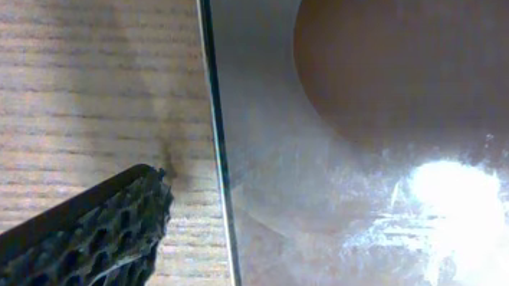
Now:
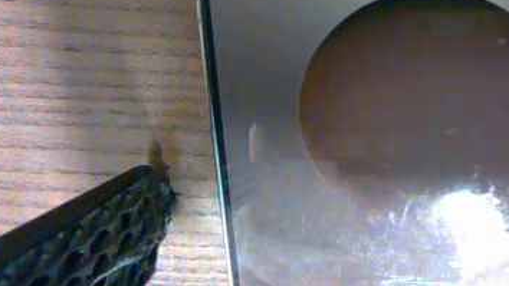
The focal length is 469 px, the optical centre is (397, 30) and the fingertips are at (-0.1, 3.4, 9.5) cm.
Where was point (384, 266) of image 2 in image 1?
[378, 205]
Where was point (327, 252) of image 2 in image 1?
[321, 190]
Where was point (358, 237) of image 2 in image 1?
[352, 175]
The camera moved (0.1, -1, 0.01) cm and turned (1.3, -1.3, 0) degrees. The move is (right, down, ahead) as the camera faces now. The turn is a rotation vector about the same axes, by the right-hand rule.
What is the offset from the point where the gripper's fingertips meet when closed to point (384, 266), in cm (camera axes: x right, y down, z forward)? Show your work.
In image 1: (378, 205)
Lens distortion: small
Without the rotation = (378, 205) rotated by (-1.3, 1.3, 0) degrees = (389, 217)
Shift in y = 217 − 266 = -49 px
Pixels from centre = 217 − 30 = 187 px
Depth = (focal length × move down − pixels from centre × move ahead) ÷ shift = (469 × (-1) − 187 × 0.01) ÷ (-49) = (-469 − 1.87) ÷ (-49) = -470.87 ÷ (-49) = 9.6 cm
Right of the camera = (x − centre x) × depth ÷ focal length = (384 − 397) × 9.6 ÷ 469 = -0.3 cm
Down from the camera = (y − centre y) × depth ÷ focal length = (266 − 30) × 9.6 ÷ 469 = 4.8 cm
From the fingertips = (right, down, depth) − fingertips = (-0.3, 4.8, 9.6) − (-0.1, 3.4, 9.5) = (-0.2, 1.4, 0.1) cm
Would the fingertips close on that exact spot? maybe
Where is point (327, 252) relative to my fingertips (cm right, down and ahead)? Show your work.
In image 1: (321, 190)
Lens distortion: small
Without the rotation = (321, 190) rotated by (-1.3, 1.3, 0) degrees = (331, 201)
Shift in y = 201 − 252 = -51 px
Pixels from centre = 201 − 30 = 171 px
Depth = (focal length × move down − pixels from centre × move ahead) ÷ shift = (469 × (-1) − 171 × 0.01) ÷ (-51) = (-469 − 1.71) ÷ (-51) = -470.71 ÷ (-51) = 9.2 cm
Right of the camera = (x − centre x) × depth ÷ focal length = (327 − 397) × 9.2 ÷ 469 = -1.4 cm
Down from the camera = (y − centre y) × depth ÷ focal length = (252 − 30) × 9.2 ÷ 469 = 4.4 cm
From the fingertips = (right, down, depth) − fingertips = (-1.4, 4.4, 9.2) − (-0.1, 3.4, 9.5) = (-1.3, 1.0, -0.3) cm
Would the fingertips close on that exact spot? yes
